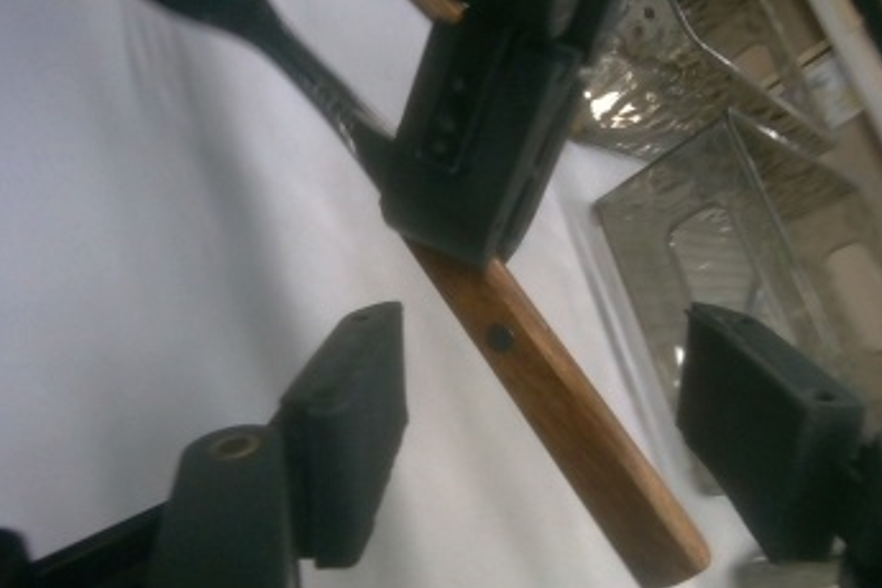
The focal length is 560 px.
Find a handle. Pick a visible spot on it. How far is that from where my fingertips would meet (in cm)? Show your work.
Where the fingertips would meet: pixel (536, 336), depth ≈ 11.2 cm
Handle: pixel (653, 535), depth ≈ 11.0 cm
Ahead = object depth - fingertip depth = 11.0 - 11.2 = -0.2 cm
Right of the fingertips ≈ 2.3 cm
Down from the fingertips ≈ 3.9 cm
Straight-line distance = √(ahead² + right² + down²) = √((-0.2)² + 2.3² + 3.9²) = 4.5 cm
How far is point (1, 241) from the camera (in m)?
0.111
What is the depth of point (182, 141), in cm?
14.5
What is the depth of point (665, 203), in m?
0.250
